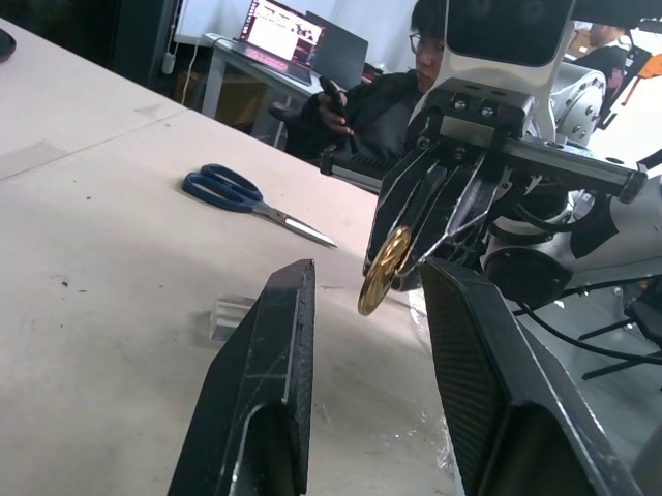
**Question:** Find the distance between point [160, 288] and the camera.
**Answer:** About 28.5cm

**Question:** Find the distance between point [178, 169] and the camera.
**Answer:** About 43.9cm

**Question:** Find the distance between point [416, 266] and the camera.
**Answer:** About 9.9cm

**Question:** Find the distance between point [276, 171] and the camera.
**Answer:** About 55.2cm

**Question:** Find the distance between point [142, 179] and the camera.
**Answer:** About 39.4cm

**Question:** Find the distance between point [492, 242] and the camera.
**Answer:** About 30.9cm

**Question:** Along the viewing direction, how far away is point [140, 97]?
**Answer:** About 57.0cm

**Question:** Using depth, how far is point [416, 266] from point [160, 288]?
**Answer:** About 23.4cm

